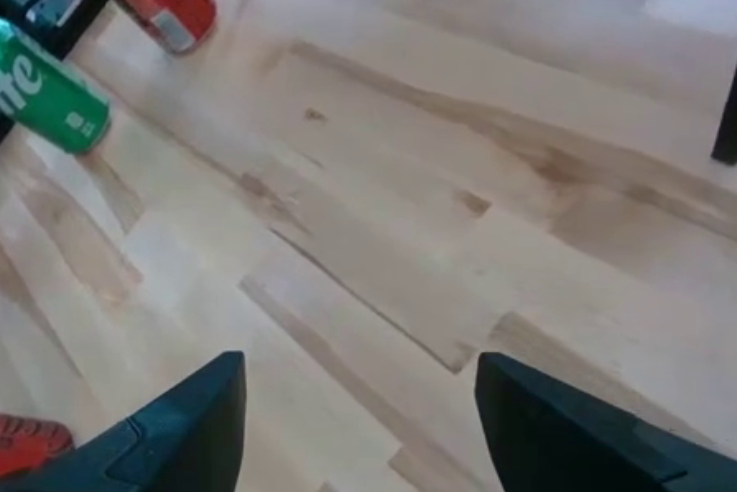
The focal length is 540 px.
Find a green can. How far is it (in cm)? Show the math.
Pixel: (10, 73)
Opposite edges: (6, 112), (49, 54)
Apparent span = √((49 − 6)² + (112 − 54)²) = 72 px
Physical span ≈ 6.0 cm
Depth = focal length × physical span / apparent span = 540 × 6.0 / 72 = 45.0 cm
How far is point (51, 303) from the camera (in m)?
0.452
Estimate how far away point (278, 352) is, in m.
0.329
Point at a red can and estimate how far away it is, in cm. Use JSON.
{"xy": [186, 30], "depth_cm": 45.8}
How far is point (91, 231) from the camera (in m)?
0.461
